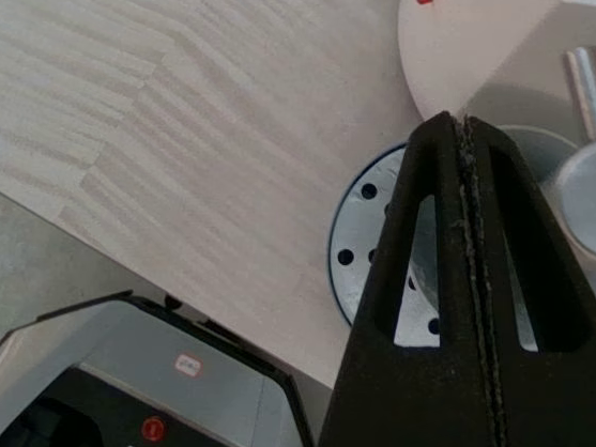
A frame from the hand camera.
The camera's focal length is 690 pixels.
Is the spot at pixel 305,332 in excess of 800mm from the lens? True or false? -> False.
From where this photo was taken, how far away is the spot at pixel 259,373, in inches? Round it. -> 36in.
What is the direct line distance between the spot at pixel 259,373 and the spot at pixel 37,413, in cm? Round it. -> 28cm.
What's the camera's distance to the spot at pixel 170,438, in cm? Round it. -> 91cm.
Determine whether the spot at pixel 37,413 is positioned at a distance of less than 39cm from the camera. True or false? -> False.
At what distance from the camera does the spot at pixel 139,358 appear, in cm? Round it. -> 91cm.
